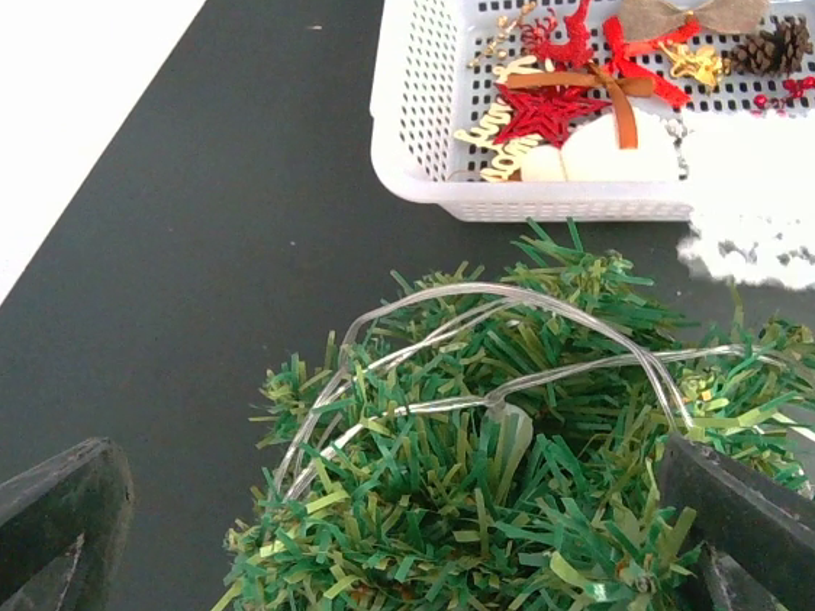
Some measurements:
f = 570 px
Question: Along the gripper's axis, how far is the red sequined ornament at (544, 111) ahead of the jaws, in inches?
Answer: 14.8 inches

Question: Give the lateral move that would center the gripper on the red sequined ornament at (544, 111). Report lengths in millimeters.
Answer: 110 millimeters to the right

